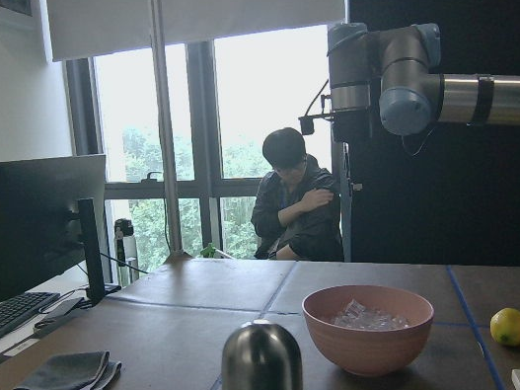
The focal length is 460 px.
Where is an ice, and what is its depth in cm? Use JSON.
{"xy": [358, 316], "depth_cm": 75.0}
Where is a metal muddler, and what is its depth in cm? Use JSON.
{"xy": [261, 365], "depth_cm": 14.5}
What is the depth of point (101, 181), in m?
1.441
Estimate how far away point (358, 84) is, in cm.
82.2
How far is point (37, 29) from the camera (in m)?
2.721
